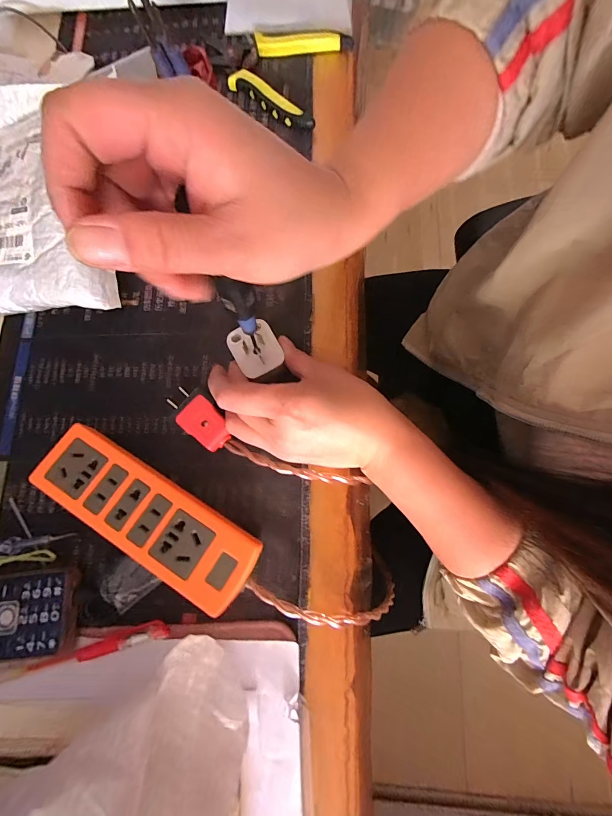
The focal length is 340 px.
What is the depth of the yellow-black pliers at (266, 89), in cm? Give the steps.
Edge pixels: (226, 49), (349, 49)
Actual size across the view ≈ 12.8 cm
Apparent size = 349 - 226 = 123 px
Distance = focal length * actual size / apparent size = 340 * 12.8 / 123 = 35.4 cm
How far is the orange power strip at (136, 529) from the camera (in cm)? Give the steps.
Edge pixels: (53, 445), (244, 586)
Actual size across the view ≈ 18.0 cm
Apparent size = sqrt((244 - 53)^2 + (586 - 445)^2) = 237 px
Distance = focal length * actual size / apparent size = 340 * 18.0 / 237 = 25.8 cm
